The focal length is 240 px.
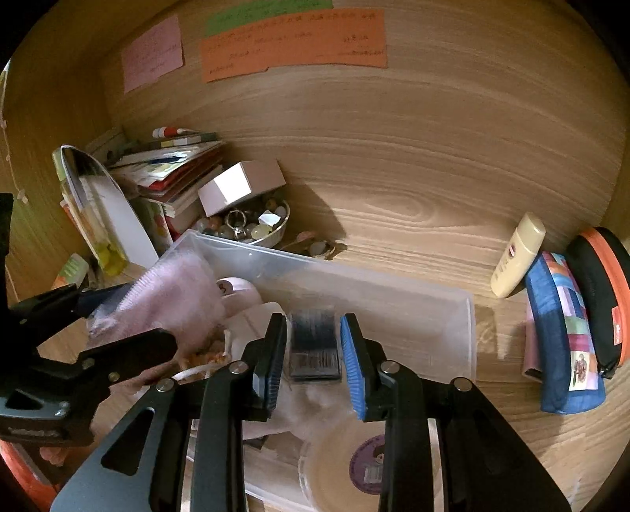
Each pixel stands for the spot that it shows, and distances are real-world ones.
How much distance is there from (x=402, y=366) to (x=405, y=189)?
0.21 meters

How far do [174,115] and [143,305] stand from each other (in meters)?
0.28

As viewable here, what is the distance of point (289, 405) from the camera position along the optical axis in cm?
10.7

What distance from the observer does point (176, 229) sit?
246mm

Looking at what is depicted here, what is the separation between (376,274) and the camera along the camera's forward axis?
17.2 cm

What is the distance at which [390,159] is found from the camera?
22.4cm

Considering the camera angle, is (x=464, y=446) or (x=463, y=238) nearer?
(x=464, y=446)

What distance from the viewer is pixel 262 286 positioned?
0.773 ft

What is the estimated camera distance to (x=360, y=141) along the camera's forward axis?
0.728 ft

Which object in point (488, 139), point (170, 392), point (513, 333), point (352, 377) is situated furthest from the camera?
point (513, 333)

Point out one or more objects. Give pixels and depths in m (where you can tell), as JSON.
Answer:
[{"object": "blue pouch", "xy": [563, 334]}, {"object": "black Max staple box", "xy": [315, 344], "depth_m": 0.124}, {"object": "tape roll", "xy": [354, 461], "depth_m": 0.072}, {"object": "cream tube", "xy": [518, 254], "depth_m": 0.182}, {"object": "black-orange case", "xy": [603, 291]}]

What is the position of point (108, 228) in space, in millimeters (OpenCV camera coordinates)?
(-302, -52, 269)

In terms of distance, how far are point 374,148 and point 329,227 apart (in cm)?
11.6

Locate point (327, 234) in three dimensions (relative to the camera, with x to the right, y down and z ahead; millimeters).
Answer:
(21, -37, 312)

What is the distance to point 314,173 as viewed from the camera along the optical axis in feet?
0.87

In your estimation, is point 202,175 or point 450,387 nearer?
point 450,387

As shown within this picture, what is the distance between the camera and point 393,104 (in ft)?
0.60

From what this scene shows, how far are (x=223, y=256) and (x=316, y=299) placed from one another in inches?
3.85
